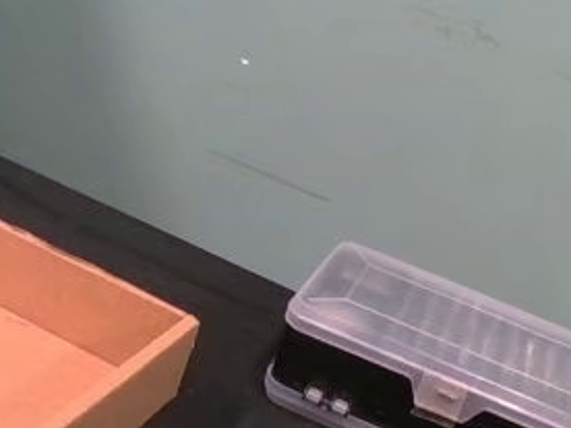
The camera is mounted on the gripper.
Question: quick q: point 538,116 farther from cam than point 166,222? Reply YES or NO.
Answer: NO

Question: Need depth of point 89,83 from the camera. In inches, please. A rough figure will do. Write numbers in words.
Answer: Thirty-one inches

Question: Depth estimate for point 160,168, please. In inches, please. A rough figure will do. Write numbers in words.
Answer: Thirty-one inches

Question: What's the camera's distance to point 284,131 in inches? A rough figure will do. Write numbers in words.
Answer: Twenty-nine inches

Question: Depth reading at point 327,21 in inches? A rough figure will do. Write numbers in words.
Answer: Twenty-seven inches

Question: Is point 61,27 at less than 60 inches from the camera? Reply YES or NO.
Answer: YES

